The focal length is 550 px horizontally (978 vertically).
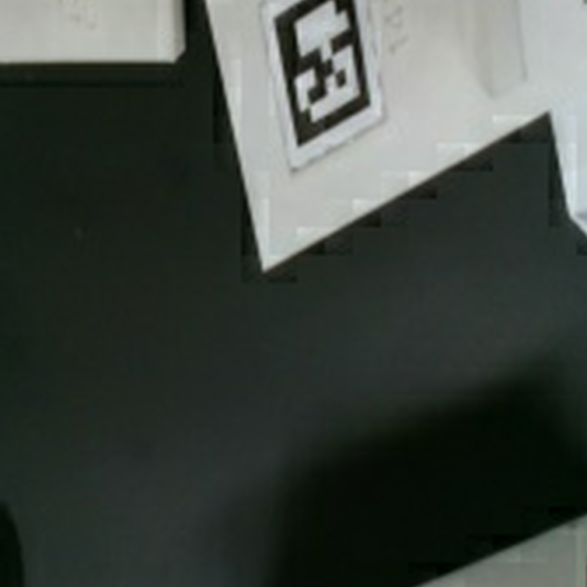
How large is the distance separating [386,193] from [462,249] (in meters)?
0.03

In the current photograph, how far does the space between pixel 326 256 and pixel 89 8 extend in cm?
7.5

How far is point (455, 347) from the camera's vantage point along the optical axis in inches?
6.64

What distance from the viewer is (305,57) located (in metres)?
0.14

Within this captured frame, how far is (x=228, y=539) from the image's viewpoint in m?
0.18

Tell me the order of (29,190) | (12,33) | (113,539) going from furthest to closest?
(113,539), (29,190), (12,33)

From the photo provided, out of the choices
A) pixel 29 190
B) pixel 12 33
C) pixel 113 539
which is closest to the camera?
pixel 12 33

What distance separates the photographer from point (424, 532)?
0.596ft

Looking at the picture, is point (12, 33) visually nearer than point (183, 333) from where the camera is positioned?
Yes

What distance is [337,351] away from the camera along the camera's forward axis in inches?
6.67

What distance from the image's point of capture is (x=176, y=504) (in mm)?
181

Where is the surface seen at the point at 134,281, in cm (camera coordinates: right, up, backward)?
(-4.8, 0.2, -16.5)

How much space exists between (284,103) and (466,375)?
0.245 ft

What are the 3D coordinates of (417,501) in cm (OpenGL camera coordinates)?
(4.0, -3.8, -17.9)

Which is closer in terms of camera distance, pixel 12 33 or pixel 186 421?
pixel 12 33

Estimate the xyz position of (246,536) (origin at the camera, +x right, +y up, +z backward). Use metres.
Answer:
(-0.016, -0.045, -0.183)

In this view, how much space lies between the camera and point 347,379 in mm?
171

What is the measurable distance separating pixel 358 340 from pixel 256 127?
5.0cm

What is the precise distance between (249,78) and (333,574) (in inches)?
3.86

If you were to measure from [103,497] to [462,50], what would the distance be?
134 mm

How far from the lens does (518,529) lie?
0.593ft

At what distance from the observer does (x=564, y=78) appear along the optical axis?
5.52 inches

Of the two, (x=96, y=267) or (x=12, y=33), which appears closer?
(x=12, y=33)
